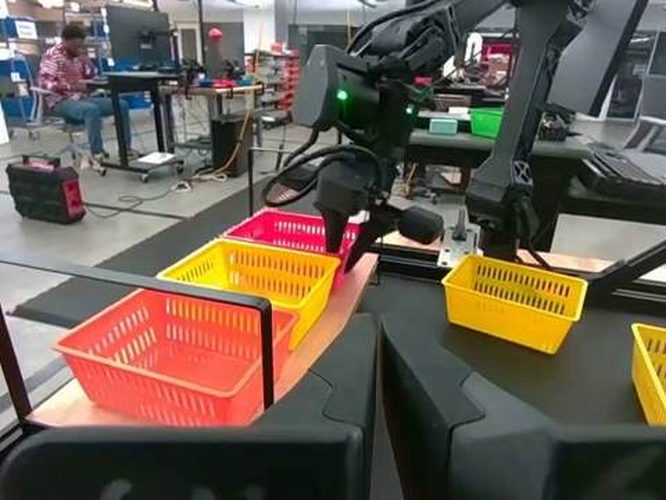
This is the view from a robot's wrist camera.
I want to know how far the spot at pixel (86, 472) is from the camera.
a. 1.4 inches
b. 0.7 inches
Answer:
a
I want to know how far the spot at pixel (432, 265) is from the camera.
a. 26.8 inches
b. 46.7 inches
c. 15.3 inches
Answer:
a
I want to know how far the spot at pixel (548, 227) is from the camera.
a. 57.9 inches
b. 40.5 inches
Answer:
b
